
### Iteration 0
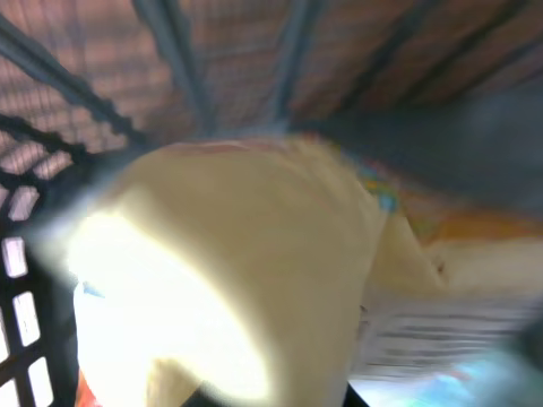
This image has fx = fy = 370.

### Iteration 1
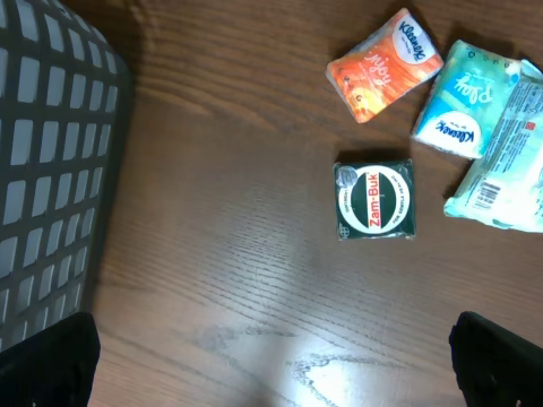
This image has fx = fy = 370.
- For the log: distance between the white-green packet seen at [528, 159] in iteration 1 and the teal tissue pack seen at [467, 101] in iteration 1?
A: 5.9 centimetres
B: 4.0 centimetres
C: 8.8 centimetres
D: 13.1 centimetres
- A
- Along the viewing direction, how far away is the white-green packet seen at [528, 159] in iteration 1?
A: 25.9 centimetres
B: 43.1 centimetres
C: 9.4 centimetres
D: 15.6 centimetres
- A
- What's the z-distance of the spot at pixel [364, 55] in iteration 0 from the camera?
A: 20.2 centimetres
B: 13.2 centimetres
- B
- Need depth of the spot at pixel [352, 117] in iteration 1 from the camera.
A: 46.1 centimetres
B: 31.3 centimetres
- B
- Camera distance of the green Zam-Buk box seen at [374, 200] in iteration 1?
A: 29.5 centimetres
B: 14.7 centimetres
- A
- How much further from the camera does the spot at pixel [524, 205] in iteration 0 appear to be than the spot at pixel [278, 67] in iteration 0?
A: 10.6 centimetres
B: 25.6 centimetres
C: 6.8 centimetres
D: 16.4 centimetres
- A
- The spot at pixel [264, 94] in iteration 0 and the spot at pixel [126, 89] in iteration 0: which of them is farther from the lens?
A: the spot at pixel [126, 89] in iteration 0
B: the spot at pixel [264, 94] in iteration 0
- B
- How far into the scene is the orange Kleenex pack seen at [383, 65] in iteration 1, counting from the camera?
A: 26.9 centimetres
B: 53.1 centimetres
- A
